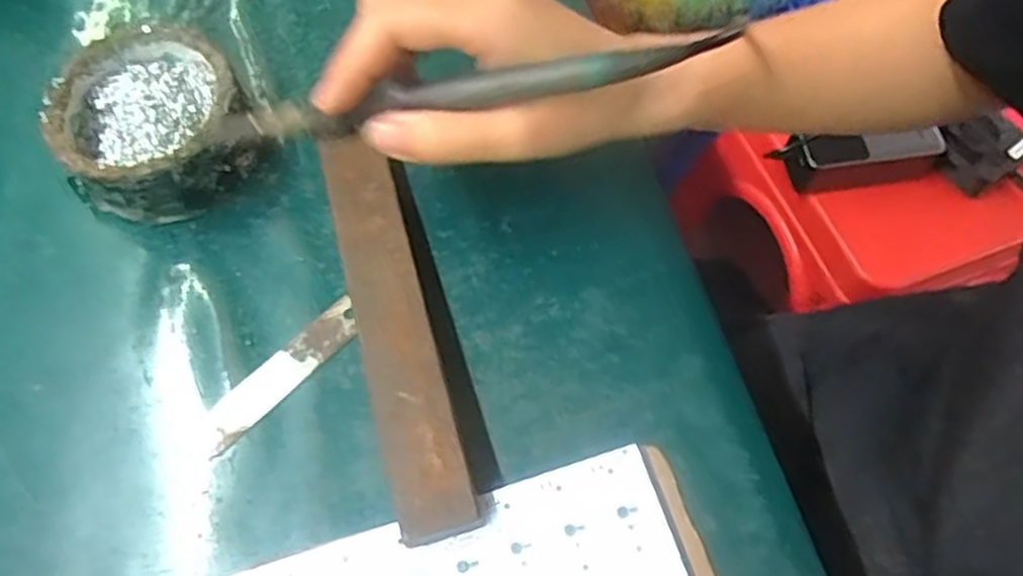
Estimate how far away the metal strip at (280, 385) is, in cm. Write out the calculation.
Edges: (209, 437), (352, 310)
True size ≈ 8.2 cm
Size in the image = √((352 - 209)² + (437 - 310)²) = 191 px
Focal length ≈ 790 px
Depth = focal length × true size / size in the image = 790 × 8.2 / 191 = 33.9 cm
